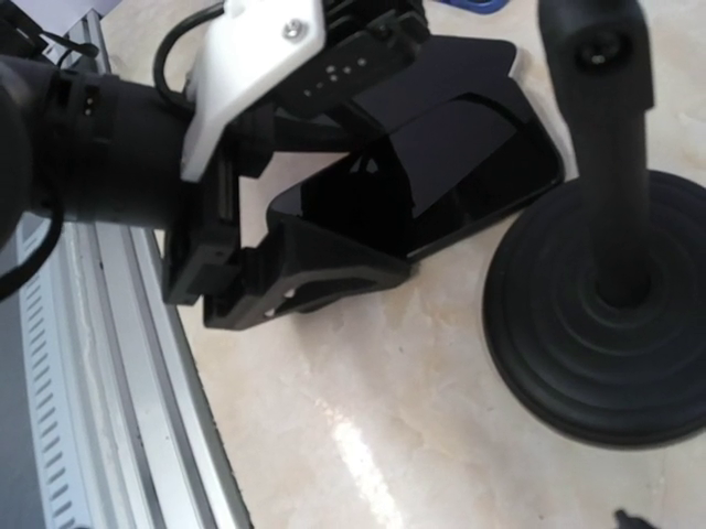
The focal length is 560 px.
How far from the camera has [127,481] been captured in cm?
27.9

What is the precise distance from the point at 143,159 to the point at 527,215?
0.152 m

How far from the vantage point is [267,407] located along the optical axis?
10.31 inches

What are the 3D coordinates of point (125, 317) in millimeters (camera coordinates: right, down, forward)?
(-138, 33, 334)

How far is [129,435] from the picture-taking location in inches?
11.52

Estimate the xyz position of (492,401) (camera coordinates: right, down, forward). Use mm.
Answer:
(57, 54, 216)

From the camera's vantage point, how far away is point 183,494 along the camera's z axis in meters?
0.260

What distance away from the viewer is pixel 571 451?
0.637ft

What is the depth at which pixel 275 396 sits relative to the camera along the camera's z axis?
26.2cm

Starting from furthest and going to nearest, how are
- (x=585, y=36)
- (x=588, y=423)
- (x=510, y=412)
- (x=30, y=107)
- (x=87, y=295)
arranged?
1. (x=87, y=295)
2. (x=510, y=412)
3. (x=588, y=423)
4. (x=30, y=107)
5. (x=585, y=36)

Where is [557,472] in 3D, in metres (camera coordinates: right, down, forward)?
(0.077, 0.077, 0.193)

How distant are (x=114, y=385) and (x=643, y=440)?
0.906 feet

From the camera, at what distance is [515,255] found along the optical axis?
22.1cm

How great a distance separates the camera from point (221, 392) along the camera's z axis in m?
0.278

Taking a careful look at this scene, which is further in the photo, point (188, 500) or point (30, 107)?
point (188, 500)

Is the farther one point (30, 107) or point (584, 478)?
point (584, 478)

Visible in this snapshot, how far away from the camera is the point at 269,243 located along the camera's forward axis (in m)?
0.204

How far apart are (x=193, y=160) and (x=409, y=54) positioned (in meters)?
0.082

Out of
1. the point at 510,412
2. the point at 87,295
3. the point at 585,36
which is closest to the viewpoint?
the point at 585,36

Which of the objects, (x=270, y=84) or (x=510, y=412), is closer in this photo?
(x=270, y=84)

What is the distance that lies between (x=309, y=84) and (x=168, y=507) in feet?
0.706

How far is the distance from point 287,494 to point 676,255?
0.188 metres
